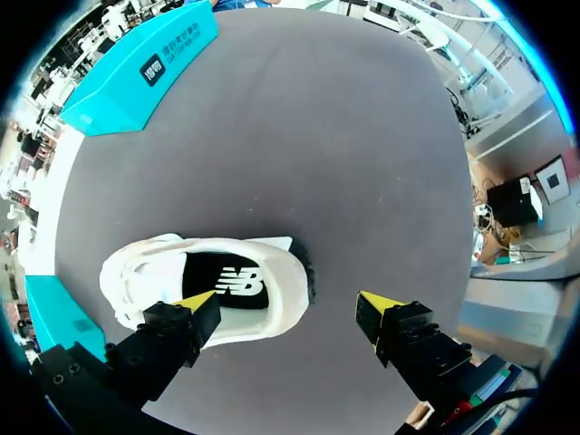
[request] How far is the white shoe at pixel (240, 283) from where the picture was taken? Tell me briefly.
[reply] 17.8 cm, roughly.
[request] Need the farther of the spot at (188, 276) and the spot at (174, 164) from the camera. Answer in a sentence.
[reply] The spot at (174, 164) is farther.
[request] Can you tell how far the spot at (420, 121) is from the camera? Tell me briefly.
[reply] About 26.0 cm.
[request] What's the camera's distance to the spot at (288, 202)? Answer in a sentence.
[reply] It's about 23.4 cm away.
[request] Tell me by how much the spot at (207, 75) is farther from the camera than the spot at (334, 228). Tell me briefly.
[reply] 4.6 cm more distance.
